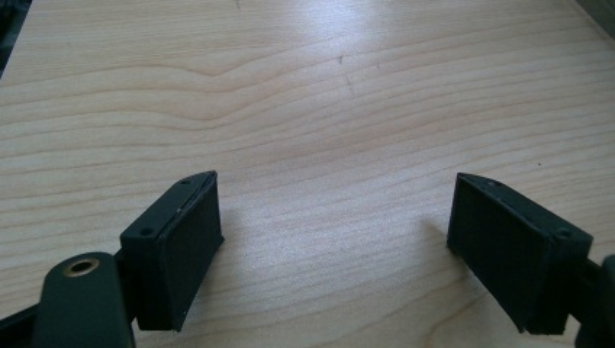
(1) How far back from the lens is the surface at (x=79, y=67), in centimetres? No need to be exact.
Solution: Around 14 cm.
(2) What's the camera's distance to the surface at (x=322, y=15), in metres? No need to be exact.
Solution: Around 0.16 m.
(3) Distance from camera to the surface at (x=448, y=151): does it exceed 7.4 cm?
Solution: Yes.
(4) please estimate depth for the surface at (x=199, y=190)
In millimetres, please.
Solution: Around 83 mm.
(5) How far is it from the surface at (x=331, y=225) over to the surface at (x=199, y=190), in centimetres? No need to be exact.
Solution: Around 5 cm.
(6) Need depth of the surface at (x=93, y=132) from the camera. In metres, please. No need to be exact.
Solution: Around 0.12 m.
